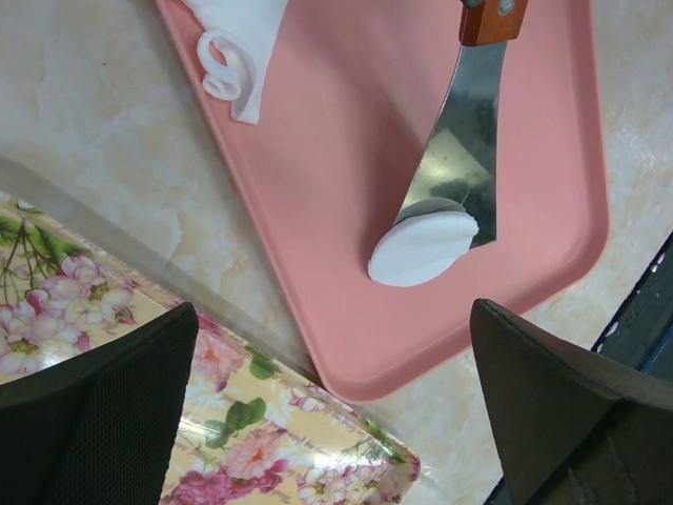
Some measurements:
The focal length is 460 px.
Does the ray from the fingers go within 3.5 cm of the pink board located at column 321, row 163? yes
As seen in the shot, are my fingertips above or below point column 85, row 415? above
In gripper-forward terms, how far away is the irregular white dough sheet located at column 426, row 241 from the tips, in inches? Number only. 3
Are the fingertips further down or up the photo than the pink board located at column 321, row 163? down
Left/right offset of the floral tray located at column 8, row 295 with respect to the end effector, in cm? 14 to the left
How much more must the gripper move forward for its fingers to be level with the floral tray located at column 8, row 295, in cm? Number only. 3
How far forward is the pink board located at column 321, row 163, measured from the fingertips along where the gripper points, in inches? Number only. 4
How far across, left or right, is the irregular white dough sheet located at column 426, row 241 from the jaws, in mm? 47 to the right
